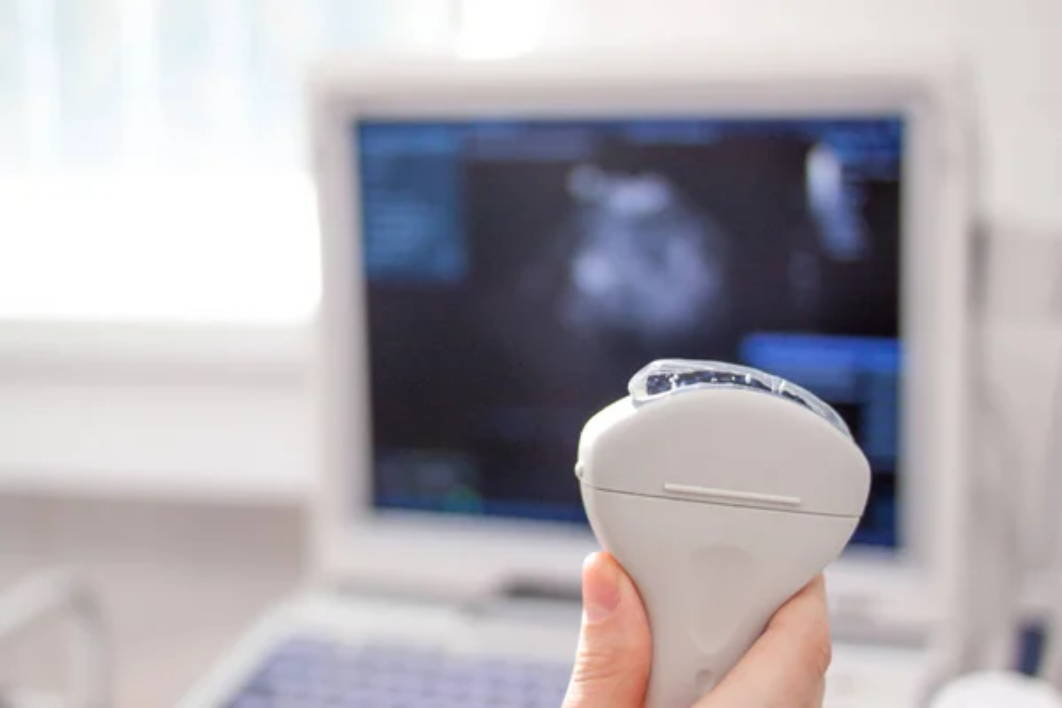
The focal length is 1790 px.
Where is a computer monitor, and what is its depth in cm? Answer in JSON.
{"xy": [618, 282], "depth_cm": 89.7}
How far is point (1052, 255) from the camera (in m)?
0.976
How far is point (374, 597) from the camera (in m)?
0.983
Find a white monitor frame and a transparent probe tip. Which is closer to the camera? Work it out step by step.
White monitor frame: pixel (650, 96), depth: about 87.3 cm
Transparent probe tip: pixel (723, 377), depth: about 49.4 cm
Compare the depths: 49.4 < 87.3
Closer: transparent probe tip
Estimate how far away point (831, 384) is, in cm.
86.6
